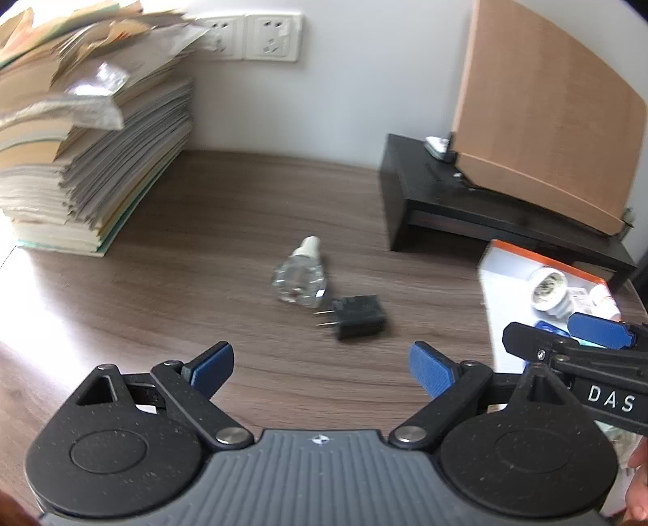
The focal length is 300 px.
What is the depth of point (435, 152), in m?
0.381
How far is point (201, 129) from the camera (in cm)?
46.2
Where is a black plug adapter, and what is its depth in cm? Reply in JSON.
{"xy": [359, 316], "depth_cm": 26.2}
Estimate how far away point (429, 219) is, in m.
0.384
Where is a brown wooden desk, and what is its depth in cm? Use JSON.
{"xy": [202, 251], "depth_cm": 31.8}
